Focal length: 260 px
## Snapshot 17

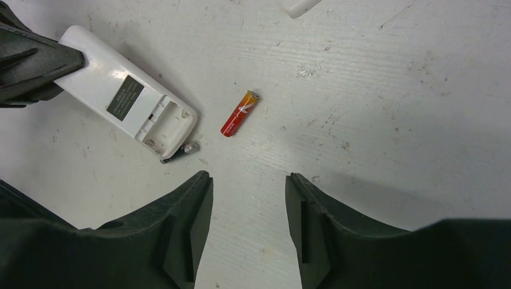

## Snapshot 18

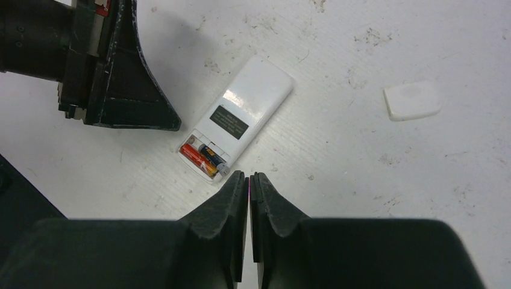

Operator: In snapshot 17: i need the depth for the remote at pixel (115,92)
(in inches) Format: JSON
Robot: {"answer_in": 8.9}
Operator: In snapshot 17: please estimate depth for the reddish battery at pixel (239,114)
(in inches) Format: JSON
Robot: {"answer_in": 8.3}
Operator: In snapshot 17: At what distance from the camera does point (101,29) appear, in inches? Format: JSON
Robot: {"answer_in": 10.8}
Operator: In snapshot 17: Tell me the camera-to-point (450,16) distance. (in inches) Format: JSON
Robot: {"answer_in": 6.1}
